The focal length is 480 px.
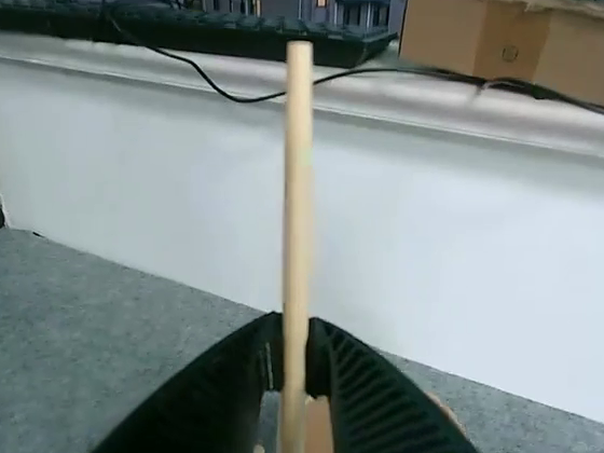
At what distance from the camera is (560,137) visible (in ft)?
1.02

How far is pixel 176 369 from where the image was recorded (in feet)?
1.51

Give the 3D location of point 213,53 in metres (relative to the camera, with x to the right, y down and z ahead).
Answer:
(-0.073, -0.143, 0.409)

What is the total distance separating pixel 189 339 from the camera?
49.8 centimetres

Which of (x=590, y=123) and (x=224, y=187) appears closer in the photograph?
(x=590, y=123)

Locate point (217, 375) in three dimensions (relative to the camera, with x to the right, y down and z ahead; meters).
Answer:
(-0.017, 0.031, 0.101)

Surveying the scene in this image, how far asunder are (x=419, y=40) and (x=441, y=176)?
106mm

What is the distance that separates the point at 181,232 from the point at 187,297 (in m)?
0.07

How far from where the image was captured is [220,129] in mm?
474

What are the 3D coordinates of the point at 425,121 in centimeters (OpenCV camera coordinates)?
(9.0, -7.7, 35.2)

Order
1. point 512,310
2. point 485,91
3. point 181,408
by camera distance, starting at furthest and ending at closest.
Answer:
point 512,310, point 485,91, point 181,408

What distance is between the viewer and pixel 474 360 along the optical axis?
0.45m

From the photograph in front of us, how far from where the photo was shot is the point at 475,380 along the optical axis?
1.497ft

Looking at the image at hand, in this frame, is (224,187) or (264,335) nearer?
(264,335)

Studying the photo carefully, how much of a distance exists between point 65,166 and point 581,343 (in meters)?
0.58

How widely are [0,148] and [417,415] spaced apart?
0.70 metres

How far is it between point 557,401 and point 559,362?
0.04 m

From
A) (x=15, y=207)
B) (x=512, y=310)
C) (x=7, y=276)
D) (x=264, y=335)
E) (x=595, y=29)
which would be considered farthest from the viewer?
(x=15, y=207)

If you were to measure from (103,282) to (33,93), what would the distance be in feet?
0.75

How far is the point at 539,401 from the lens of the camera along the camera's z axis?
0.43m

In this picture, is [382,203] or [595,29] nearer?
[595,29]

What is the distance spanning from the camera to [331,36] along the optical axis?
1.197ft

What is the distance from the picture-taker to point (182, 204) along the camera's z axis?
54.0 cm
